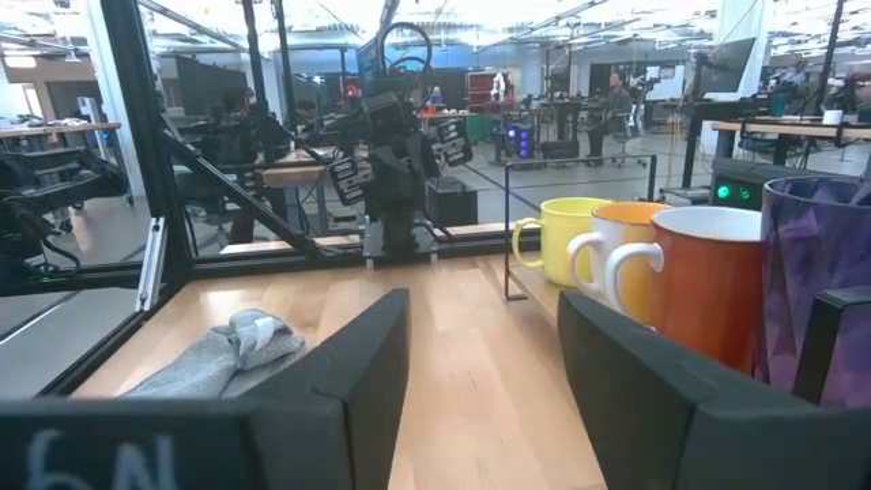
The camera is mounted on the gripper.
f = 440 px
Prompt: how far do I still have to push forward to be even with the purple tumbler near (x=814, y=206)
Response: About 13.1 cm

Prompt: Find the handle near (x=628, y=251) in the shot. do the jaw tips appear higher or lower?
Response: Lower

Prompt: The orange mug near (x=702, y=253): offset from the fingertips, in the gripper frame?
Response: 17.5 cm to the right, then 5.5 cm down, then 18.4 cm forward

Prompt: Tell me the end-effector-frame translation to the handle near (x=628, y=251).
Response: 13.6 cm to the right, then 6.4 cm down, then 21.3 cm forward

